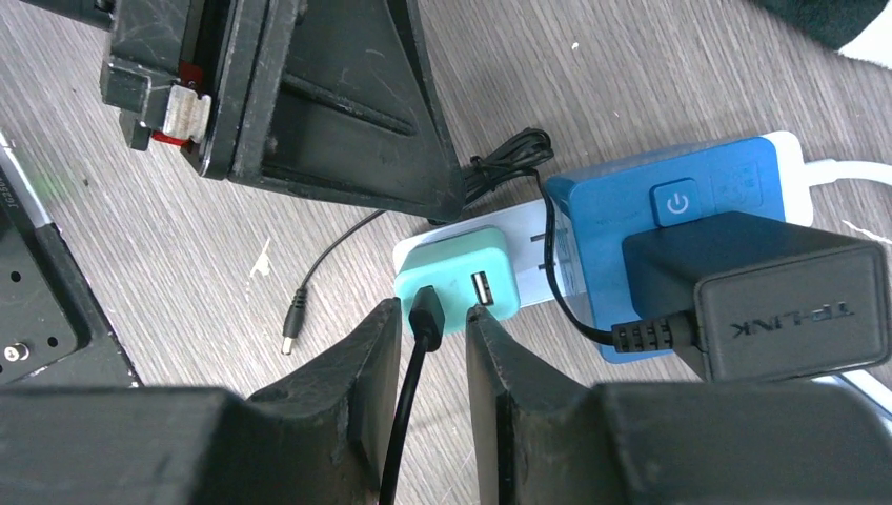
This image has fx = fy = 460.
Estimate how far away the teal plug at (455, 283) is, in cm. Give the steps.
True size ≈ 4.0 cm
Opposite edges: (400, 297), (513, 269)
Apparent size = √((513 − 400)² + (297 − 269)²) = 116 px
Depth = focal length × true size ÷ apparent size = 460 × 4.0 ÷ 116 = 15.9 cm
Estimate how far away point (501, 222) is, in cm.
19.7
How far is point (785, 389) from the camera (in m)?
0.034
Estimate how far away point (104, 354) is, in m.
0.257
